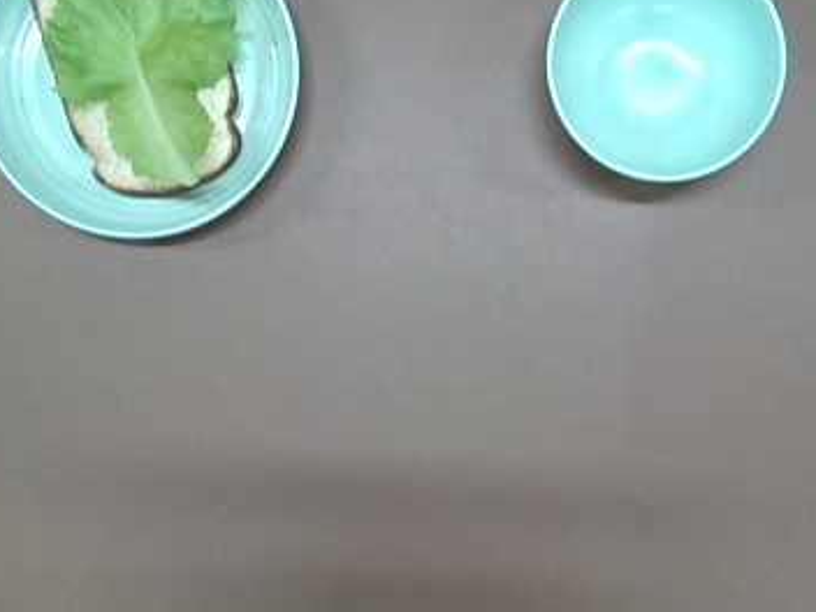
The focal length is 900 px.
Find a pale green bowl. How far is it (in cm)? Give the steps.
Location: (668, 35)
Endpoints: (548, 61), (784, 61)
Size in pixels = 784 - 548 = 236 px
True size ≈ 13.5 cm
Depth = focal length * true size / size in pixels = 900 * 13.5 / 236 = 51.5 cm
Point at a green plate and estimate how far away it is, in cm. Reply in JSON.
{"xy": [10, 77], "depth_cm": 54.8}
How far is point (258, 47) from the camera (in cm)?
55.0
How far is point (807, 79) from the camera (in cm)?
55.9
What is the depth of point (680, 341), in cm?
56.9
